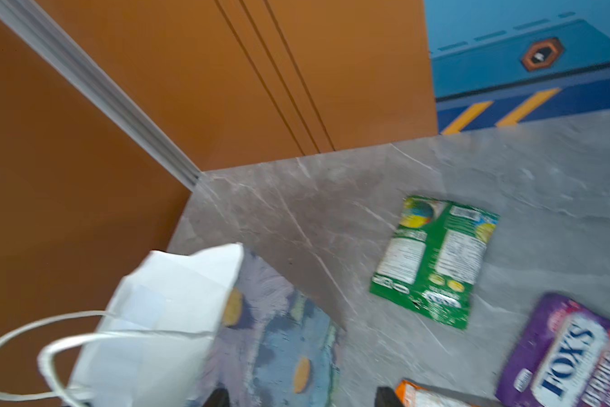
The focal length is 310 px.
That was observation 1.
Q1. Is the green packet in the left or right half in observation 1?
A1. right

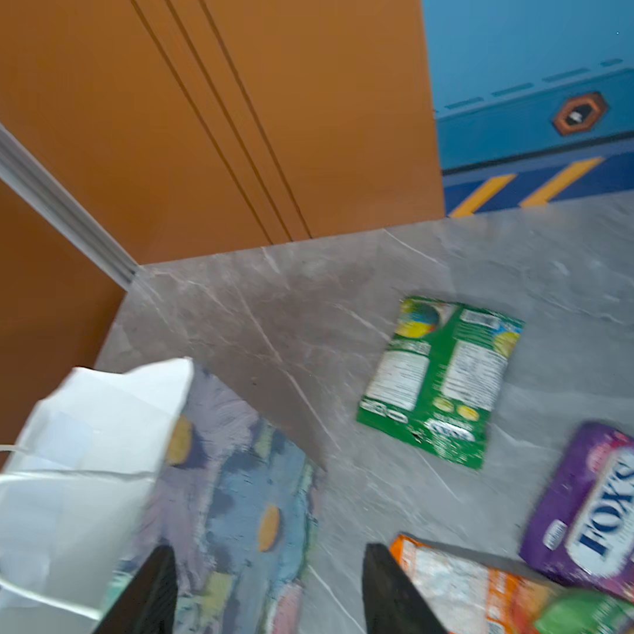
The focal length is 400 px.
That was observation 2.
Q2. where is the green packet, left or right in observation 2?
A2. right

